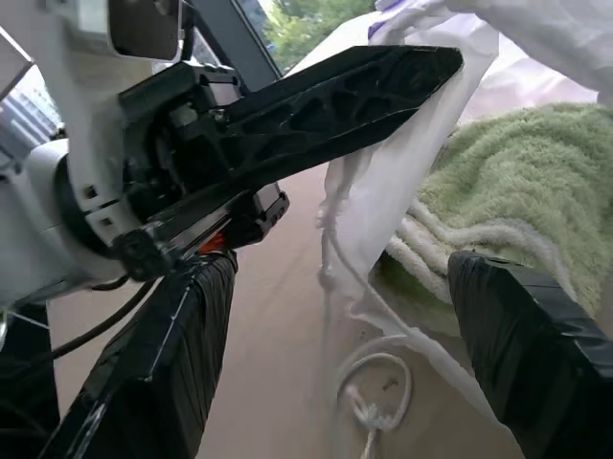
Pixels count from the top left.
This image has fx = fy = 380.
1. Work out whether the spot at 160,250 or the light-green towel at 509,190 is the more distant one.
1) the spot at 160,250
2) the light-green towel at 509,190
2) the light-green towel at 509,190
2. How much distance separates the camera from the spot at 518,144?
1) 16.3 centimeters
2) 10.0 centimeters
1) 16.3 centimeters
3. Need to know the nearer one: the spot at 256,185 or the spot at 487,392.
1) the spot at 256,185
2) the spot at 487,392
2) the spot at 487,392
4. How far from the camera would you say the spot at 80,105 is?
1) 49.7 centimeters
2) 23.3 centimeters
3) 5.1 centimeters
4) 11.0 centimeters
4) 11.0 centimeters
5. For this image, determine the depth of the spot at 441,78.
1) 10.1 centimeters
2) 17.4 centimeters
1) 10.1 centimeters
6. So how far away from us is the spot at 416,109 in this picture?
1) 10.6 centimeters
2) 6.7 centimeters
1) 10.6 centimeters
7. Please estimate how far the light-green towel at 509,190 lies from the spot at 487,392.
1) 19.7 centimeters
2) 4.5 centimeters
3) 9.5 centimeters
3) 9.5 centimeters
